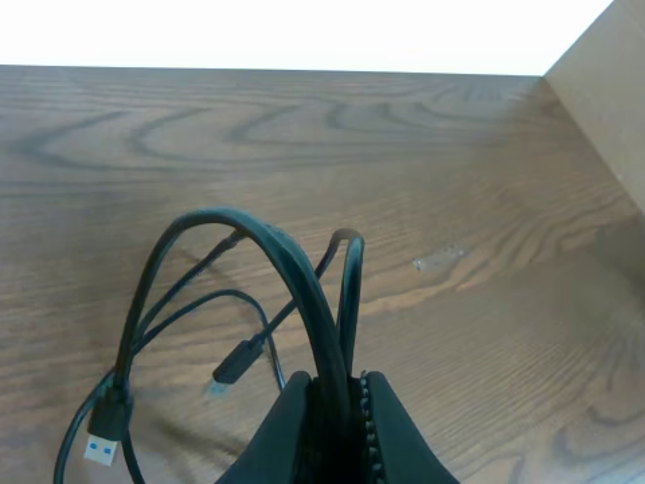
From where the picture was taken, the spot at pixel (563, 178) is about 71 cm away.
The Euclidean distance from the spot at pixel (413, 311) to the spot at pixel (11, 117) measures 43 cm.
Relative to the camera, the spot at pixel (327, 50) sits at a depth of 58 cm.
